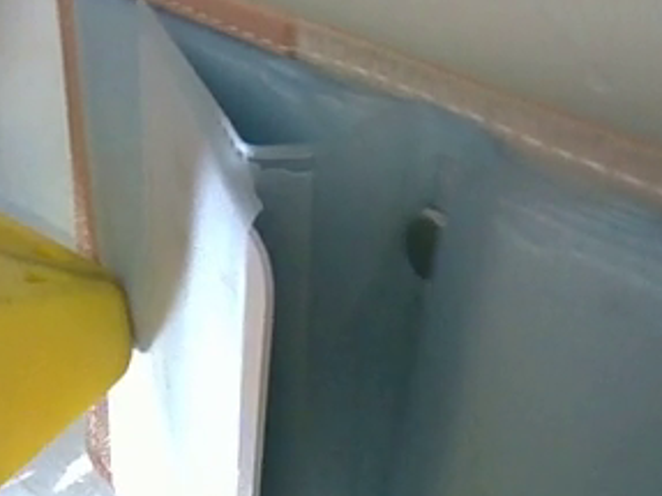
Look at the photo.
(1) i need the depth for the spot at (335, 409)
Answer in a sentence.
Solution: From the look of it, the spot at (335, 409) is 11.7 cm from the camera.
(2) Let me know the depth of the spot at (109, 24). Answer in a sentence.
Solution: The z-distance from the camera to the spot at (109, 24) is 12.9 cm.
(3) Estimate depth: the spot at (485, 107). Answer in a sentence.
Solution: From the viewpoint of this photo, the spot at (485, 107) is 9.0 cm away.
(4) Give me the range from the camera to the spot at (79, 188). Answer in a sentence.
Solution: In this image, the depth of the spot at (79, 188) is roughly 14.7 cm.
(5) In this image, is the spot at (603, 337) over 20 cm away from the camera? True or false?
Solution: False.
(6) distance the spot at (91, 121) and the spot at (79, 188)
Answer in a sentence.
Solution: The vector from the spot at (91, 121) to the spot at (79, 188) has a length of 1.4 cm.
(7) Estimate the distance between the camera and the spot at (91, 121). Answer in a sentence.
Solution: Along the camera's viewing axis, the spot at (91, 121) is 13.8 cm out.
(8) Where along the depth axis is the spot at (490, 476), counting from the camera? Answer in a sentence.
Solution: Along the camera's viewing axis, the spot at (490, 476) is 10.4 cm out.
